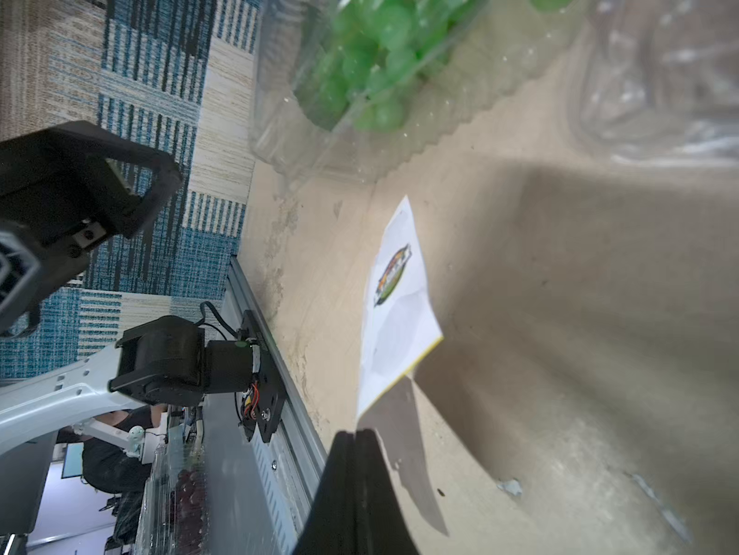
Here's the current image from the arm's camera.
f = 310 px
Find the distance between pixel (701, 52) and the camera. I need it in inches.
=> 4.1
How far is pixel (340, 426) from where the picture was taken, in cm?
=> 24.9
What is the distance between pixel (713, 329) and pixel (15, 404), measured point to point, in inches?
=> 20.7
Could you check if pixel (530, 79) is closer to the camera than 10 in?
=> yes
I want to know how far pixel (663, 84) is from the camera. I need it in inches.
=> 4.3
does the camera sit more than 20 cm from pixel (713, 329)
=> no
